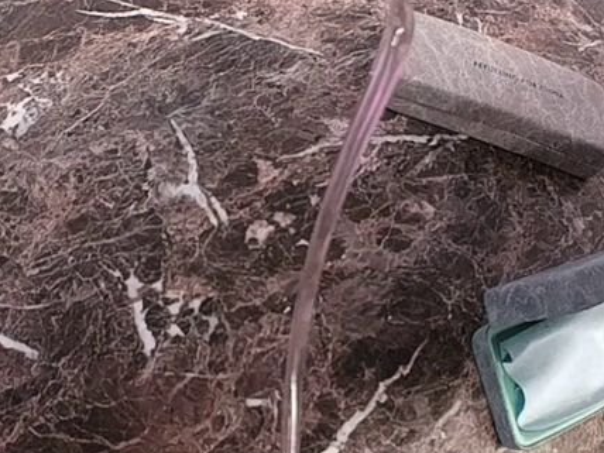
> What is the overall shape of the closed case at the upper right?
Long and rectangular
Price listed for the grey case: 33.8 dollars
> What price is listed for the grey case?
33.8 dollars
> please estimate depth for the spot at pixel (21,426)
18.0 centimeters
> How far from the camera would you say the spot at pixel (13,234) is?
21.7 centimeters
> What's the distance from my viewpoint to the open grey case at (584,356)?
23.0 centimeters
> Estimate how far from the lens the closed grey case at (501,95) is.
26.4 centimeters
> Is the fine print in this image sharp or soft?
It is soft and slightly blurry, so small lettering is hard to read.
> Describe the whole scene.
A dark brown, marble-patterned surface with pale veins fills most of the view. A closed grey case lies at the upper right, and an open case with a teal interior and a pale cloth sits at the lower right. A thin, translucent pinkish strip curves down through the middle.
